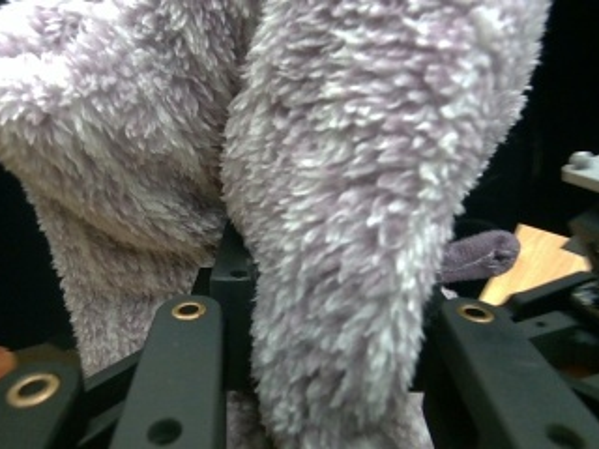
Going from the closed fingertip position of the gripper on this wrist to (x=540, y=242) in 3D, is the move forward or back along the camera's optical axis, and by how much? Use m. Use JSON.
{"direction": "forward", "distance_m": 0.335}

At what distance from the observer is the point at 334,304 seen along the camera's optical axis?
67 mm

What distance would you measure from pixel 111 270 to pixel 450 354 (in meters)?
0.083

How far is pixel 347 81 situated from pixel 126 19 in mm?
48

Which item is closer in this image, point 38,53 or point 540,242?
point 38,53

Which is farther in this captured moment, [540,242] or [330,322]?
[540,242]

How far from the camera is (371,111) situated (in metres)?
0.063

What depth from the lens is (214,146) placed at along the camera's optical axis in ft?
0.296

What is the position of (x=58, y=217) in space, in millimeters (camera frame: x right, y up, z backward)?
(-58, 2, -94)

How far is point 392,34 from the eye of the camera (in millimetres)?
62

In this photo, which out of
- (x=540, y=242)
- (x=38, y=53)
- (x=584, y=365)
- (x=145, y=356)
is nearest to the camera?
(x=145, y=356)

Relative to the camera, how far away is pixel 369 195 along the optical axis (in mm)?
64

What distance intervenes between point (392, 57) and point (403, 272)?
0.107 ft

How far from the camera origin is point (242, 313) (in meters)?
0.077

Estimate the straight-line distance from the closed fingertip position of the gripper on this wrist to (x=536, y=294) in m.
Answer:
0.128

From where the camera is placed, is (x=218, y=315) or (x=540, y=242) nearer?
(x=218, y=315)

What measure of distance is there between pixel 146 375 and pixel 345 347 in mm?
31

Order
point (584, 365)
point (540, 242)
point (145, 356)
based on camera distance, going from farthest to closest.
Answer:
point (540, 242) → point (584, 365) → point (145, 356)

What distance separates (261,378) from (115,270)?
0.054 metres

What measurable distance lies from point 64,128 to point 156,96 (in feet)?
0.065

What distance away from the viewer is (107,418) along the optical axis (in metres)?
0.061

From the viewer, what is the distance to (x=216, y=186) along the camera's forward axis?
9.5 centimetres

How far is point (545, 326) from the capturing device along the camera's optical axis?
172 millimetres

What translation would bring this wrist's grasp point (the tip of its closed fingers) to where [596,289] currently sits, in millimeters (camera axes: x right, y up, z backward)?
(121, -19, -63)

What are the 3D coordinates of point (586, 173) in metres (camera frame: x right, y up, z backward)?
(0.108, 0.019, -0.161)

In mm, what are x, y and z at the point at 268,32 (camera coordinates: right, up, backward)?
(-5, 33, -70)

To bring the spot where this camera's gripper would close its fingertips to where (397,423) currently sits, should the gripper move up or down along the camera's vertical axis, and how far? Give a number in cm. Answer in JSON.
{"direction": "down", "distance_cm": 2.7}
